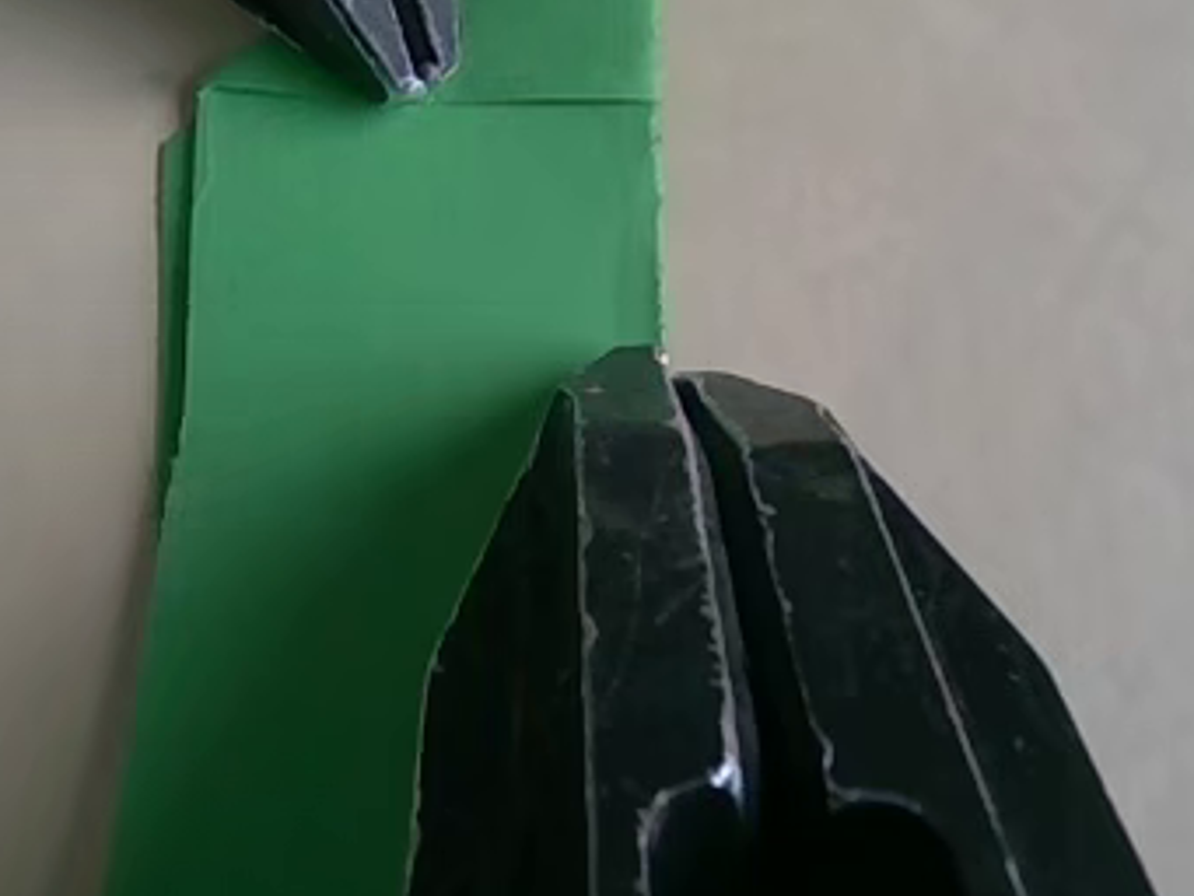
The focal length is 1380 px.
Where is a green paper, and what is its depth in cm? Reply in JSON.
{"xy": [393, 274], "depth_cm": 10.7}
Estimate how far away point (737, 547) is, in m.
0.071
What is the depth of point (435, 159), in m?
0.111
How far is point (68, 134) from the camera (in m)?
0.111
